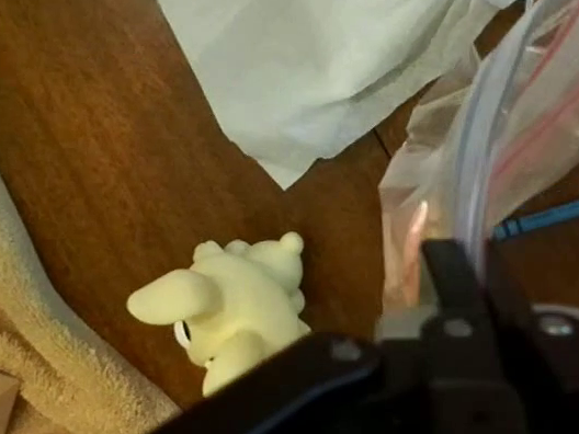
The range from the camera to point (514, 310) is 5.3 in.
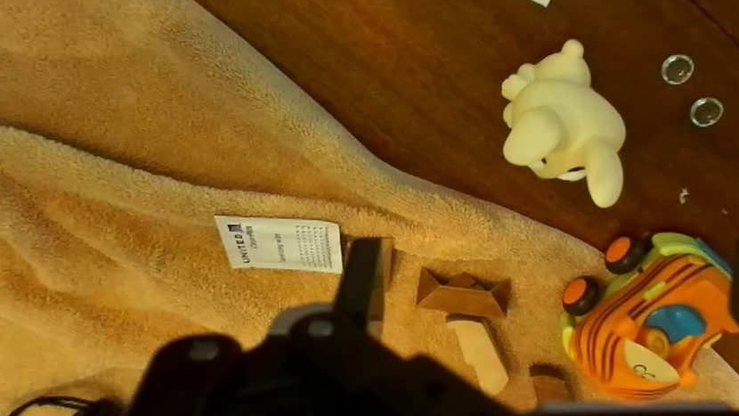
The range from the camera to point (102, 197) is 17.7 in.
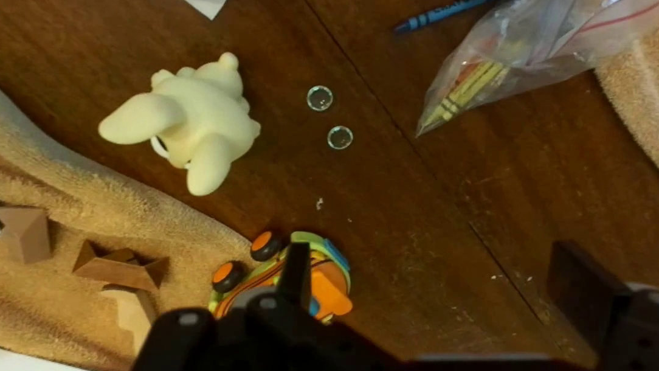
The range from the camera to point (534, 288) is 17.4 in.
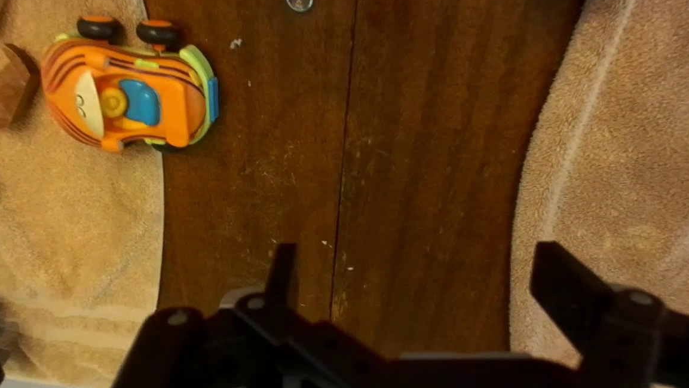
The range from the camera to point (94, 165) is 15.2 in.
